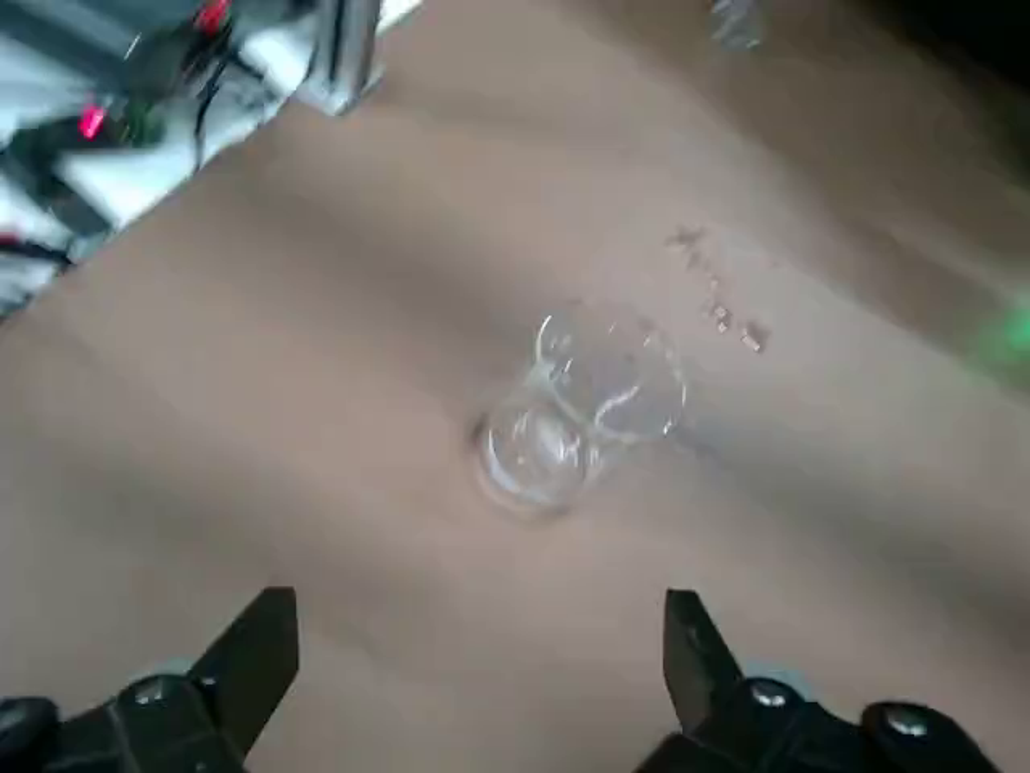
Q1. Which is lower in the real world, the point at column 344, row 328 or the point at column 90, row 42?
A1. point at column 344, row 328

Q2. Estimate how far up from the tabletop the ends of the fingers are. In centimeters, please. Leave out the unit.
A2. 22.0

